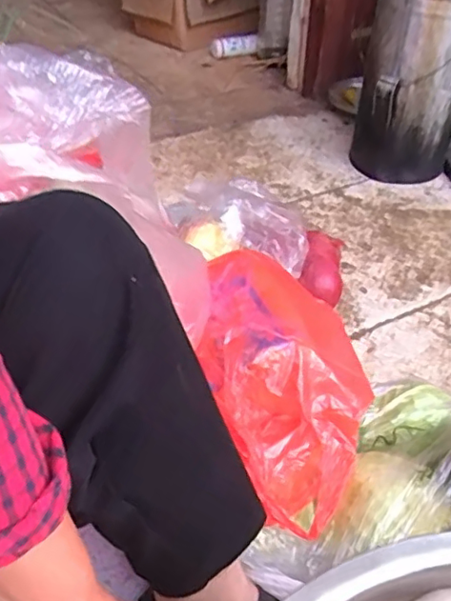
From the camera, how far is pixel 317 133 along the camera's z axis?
1.40 metres

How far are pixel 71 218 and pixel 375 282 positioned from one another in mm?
749

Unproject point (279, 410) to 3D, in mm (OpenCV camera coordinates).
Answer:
(57, 115, 593)

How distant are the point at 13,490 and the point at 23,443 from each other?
24 millimetres

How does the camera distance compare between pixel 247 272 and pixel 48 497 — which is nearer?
pixel 48 497

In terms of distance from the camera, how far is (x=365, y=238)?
1126 mm

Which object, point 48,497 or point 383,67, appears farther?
point 383,67

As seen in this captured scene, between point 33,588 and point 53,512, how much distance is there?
0.144ft

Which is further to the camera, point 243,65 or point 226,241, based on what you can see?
point 243,65

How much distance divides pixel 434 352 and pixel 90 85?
634 millimetres

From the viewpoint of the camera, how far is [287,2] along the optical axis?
149.1cm

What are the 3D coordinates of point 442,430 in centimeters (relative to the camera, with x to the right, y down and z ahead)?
(24.3, 14.6, 62.7)

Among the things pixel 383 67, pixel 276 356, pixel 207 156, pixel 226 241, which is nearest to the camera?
pixel 276 356

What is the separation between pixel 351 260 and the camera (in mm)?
1059

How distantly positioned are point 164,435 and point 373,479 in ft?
0.93

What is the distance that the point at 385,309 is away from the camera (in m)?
0.97

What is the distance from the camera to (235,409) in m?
0.56

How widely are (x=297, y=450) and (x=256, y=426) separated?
4.8 cm

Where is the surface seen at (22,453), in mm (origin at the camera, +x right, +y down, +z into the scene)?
(-106, 80, 294)

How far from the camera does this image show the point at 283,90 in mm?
1626

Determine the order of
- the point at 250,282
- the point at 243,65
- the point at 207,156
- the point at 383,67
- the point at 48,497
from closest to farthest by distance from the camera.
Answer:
the point at 48,497
the point at 250,282
the point at 383,67
the point at 207,156
the point at 243,65

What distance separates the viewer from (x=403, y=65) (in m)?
1.12

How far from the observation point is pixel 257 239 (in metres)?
0.80
